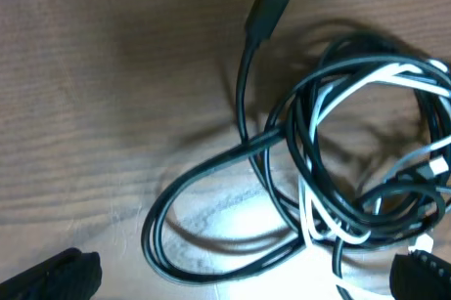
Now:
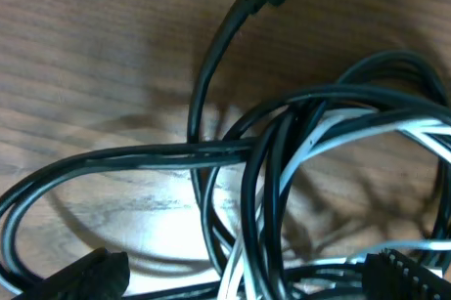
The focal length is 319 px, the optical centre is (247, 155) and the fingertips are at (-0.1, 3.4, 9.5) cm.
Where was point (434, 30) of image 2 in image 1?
[367, 11]
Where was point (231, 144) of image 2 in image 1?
[270, 131]
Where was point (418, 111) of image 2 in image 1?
[378, 64]
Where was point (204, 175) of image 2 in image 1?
[260, 160]
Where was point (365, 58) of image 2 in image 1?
[330, 46]
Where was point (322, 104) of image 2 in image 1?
[314, 84]
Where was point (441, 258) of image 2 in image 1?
[444, 154]
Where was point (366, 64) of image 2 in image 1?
[331, 49]
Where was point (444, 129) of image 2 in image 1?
[403, 67]
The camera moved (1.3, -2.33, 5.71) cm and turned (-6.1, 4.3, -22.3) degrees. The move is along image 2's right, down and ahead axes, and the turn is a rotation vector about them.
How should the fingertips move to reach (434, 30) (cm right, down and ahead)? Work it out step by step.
Same point in image 1: (367, 11)
Lens distortion: small
Without the rotation = (367, 11) rotated by (6.1, -4.3, 22.3) degrees = (398, 28)
Disparity in x = 398 - 434 = -36 px
Pixels from centre = 398 - 247 = 151 px
Depth = (focal length * move right - pixels from centre * move ahead) / disparity = (319 * 1.3 - 151 * 5.71) / (-36) = (414.7 - 862.21) / (-36) = -447.51 / (-36) = 12.4 cm
Right of the camera = (x - centre x) * depth / focal length = (434 - 247) * 12.4 / 319 = 7.3 cm
Down from the camera = (y - centre y) * depth / focal length = (30 - 155) * 12.4 / 319 = -4.9 cm
From the fingertips = (right, down, depth) - fingertips = (7.3, -4.9, 12.4) - (-0.1, 3.4, 9.5) = (7.4, -8.3, 2.9) cm
Is that point where the fingertips would close? no
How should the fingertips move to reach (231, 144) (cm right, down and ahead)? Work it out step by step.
Same point in image 1: (270, 131)
Lens distortion: small
Without the rotation = (270, 131) rotated by (6.1, -4.3, 22.3) degrees = (261, 103)
Disparity in y = 103 - 144 = -41 px
Pixels from centre = 103 - 155 = -52 px
Depth = (focal length * move down - pixels from centre * move ahead) / disparity = (319 * (-2.33) - (-52) * 5.71) / (-41) = (-743.27 - (-296.92)) / (-41) = -446.35 / (-41) = 10.9 cm
Right of the camera = (x - centre x) * depth / focal length = (231 - 247) * 10.9 / 319 = -0.5 cm
Down from the camera = (y - centre y) * depth / focal length = (144 - 155) * 10.9 / 319 = -0.4 cm
From the fingertips = (right, down, depth) - fingertips = (-0.5, -0.4, 10.9) - (-0.1, 3.4, 9.5) = (-0.4, -3.8, 1.4) cm
Is that point where the fingertips would close? no
